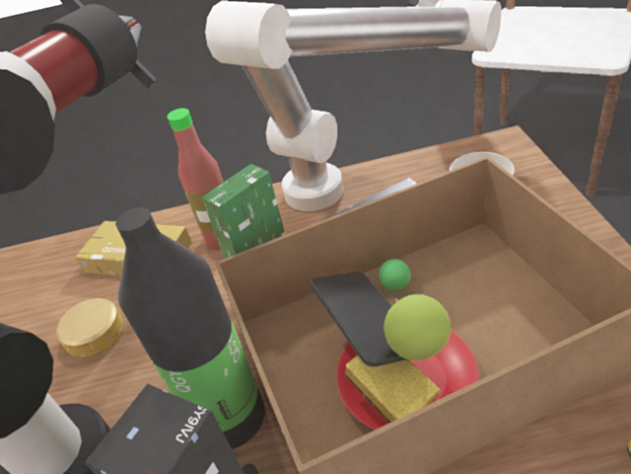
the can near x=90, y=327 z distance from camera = 30.4 in
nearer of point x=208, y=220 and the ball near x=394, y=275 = the ball near x=394, y=275
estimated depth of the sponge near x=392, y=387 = 23.5 in
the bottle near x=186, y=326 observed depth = 19.8 in
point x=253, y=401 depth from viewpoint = 24.8 in
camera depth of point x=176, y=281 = 19.2 in
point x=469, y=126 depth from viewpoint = 90.1 in
